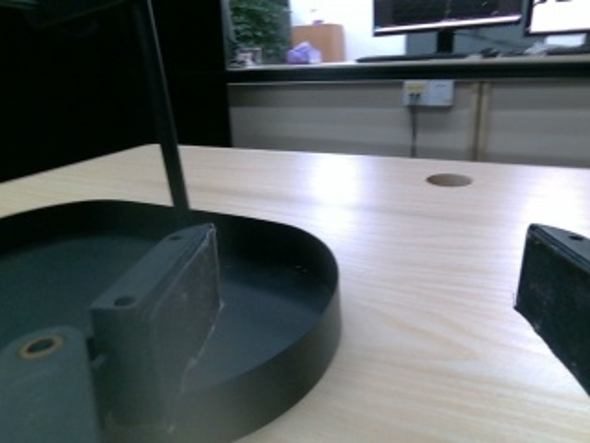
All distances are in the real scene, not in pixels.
**Question:** What's the length of the vector from the spot at pixel x=559, y=301 to the spot at pixel x=443, y=281?
**Answer:** approximately 0.176 metres

**Question:** I want to know how far the spot at pixel x=559, y=301 is from the camera.
**Answer:** approximately 0.078 metres

**Question:** Please tell me the depth of the spot at pixel x=443, y=281 as seen from the camera.
**Answer:** approximately 0.248 metres

**Question:** between the spot at pixel x=531, y=257 and the spot at pixel x=362, y=37 which is further from camera
**Answer:** the spot at pixel x=362, y=37

**Question:** Less than 0.9 metres between the lens and the spot at pixel x=557, y=143? Return a boolean.
**Answer:** false

**Question:** does the spot at pixel x=576, y=351 sit closer to the lens than the spot at pixel x=308, y=383 does
Return a boolean.
**Answer:** true

**Question:** How far is the spot at pixel x=308, y=383 located from the spot at pixel x=531, y=257?
**Answer:** approximately 0.117 metres

